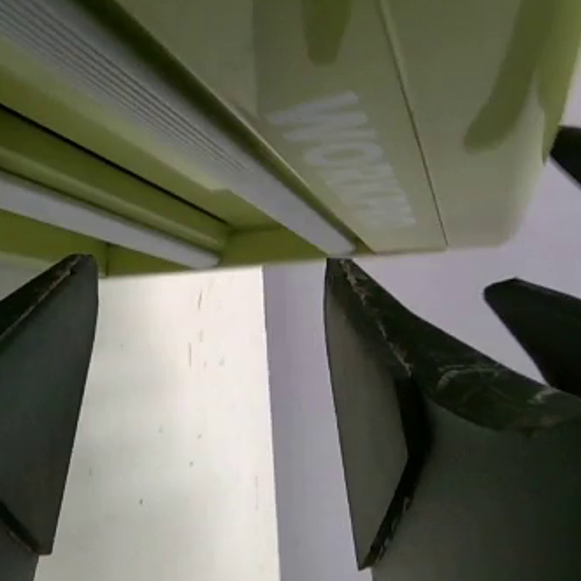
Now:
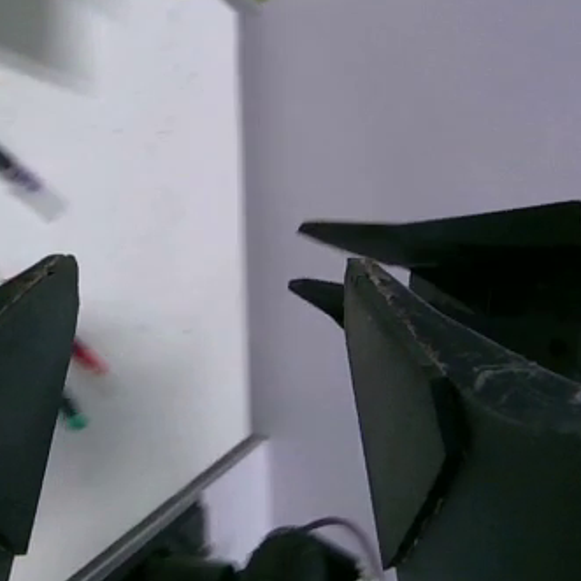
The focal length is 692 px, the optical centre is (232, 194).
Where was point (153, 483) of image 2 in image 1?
out of view
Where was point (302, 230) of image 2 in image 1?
moved
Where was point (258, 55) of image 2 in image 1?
[284, 299]
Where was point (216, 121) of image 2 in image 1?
[246, 407]
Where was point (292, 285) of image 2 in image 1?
moved
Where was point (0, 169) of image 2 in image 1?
out of view
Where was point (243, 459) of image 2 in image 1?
out of view
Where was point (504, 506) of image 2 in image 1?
on the gripper
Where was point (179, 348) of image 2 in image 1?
out of view
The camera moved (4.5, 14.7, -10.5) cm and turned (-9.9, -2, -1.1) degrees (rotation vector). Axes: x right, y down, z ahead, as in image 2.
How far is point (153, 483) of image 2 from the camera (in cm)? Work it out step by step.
Match in image 1: out of view, so can't triangulate
Estimated depth: about 53.1 cm
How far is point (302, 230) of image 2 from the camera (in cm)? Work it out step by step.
Match in image 1: it moved, so can't triangulate
Estimated depth: about 32.5 cm
